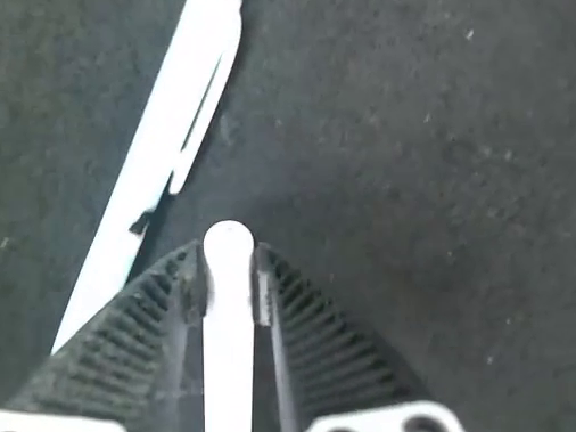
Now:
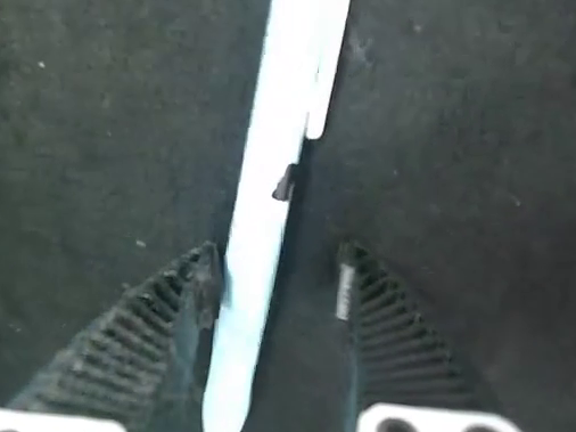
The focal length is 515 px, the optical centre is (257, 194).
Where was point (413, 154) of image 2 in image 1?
[256, 221]
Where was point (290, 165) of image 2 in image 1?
[149, 210]
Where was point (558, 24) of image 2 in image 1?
[385, 146]
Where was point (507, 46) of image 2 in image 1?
[343, 153]
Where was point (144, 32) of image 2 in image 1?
[40, 64]
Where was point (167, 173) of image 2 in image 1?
[38, 191]
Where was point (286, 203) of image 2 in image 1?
[140, 237]
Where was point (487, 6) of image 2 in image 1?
[334, 119]
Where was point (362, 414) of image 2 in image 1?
on the gripper
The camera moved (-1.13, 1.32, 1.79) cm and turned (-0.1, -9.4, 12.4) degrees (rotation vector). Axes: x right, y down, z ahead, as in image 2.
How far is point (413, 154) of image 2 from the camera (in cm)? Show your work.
Match in image 1: (256, 221)
Lens distortion: small
Corrected for the turn = (256, 221) rotated by (0.1, 9.4, -12.4) degrees = (346, 211)
Parallax in x = 346 - 413 = -67 px
Pixels from centre = 346 - 257 = 89 px
Depth = (focal length · move right - pixels from centre · move ahead) / parallax = (515 · (-1.13) - 89 · 1.79) / (-67) = (-581.95 - 159.31) / (-67) = -741.26 / (-67) = 11.1 cm
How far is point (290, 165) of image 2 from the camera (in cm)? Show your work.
Match in image 1: (149, 210)
Lens distortion: small
Corrected for the turn = (149, 210) rotated by (0.1, 9.4, -12.4) degrees = (240, 222)
Parallax in y = 222 - 165 = 57 px
Pixels from centre = 222 - 194 = 28 px
Depth = (focal length · move down - pixels from centre · move ahead) / parallax = (515 · 1.32 - 28 · 1.79) / 57 = (679.8 - 50.12) / 57 = 629.68 / 57 = 11.0 cm
